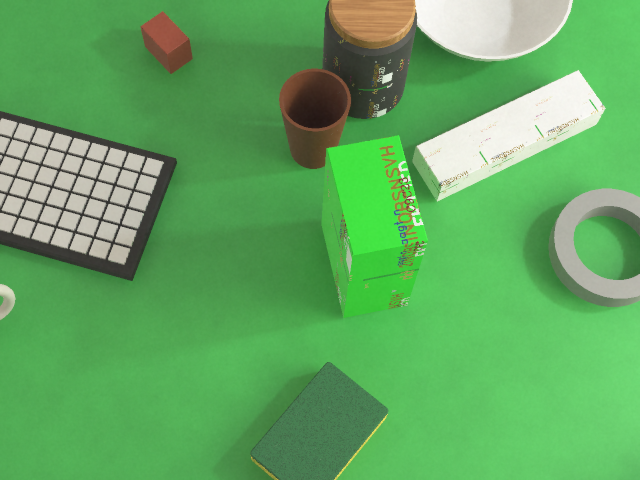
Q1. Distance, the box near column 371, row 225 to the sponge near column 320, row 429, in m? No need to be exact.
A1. approx. 0.20 metres

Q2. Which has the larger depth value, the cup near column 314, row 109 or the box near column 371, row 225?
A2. the cup

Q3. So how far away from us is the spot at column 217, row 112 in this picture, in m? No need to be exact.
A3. approx. 1.05 metres

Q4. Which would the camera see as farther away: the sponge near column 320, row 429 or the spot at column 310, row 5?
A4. the spot at column 310, row 5

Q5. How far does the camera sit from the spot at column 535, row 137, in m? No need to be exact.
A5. approx. 1.01 metres

